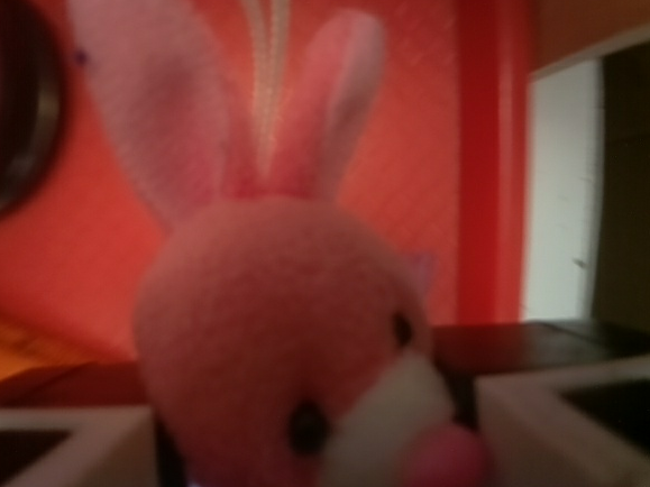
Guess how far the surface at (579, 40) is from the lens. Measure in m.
Its depth is about 0.095 m.

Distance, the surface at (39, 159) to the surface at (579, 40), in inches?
roughly 6.5 in

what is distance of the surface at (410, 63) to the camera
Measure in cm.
Looks like 12.5 cm.

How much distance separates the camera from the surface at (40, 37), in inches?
Its depth is about 3.9 in.

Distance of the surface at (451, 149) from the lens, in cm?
13.0 cm, roughly.

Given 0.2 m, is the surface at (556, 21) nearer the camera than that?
Yes.

